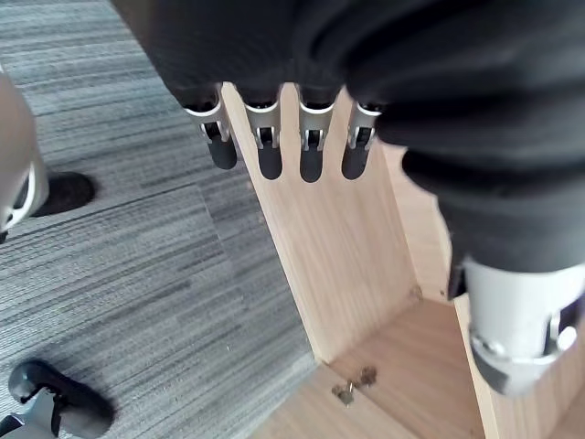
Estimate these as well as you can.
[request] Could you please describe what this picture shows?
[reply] The picture shows a black and white robotic hand with its fingers extended over light wooden panels joined at a corner, with a small metallic hinge-like fitting among them and a streaked floor covering alongside.
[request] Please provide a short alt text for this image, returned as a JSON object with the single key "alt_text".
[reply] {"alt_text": "A robotic hand seen from its wrist camera, above an open wooden structure on a carpeted floor"}
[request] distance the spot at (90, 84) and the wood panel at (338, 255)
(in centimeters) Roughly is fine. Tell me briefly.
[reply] Close to 59 centimeters.
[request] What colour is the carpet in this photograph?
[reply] The carpet is grey.
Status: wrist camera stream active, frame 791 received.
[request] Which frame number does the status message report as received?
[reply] The status message reports that frame 791 was received.
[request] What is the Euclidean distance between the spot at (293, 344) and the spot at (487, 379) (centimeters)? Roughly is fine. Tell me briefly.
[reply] It comes to 68 centimeters.
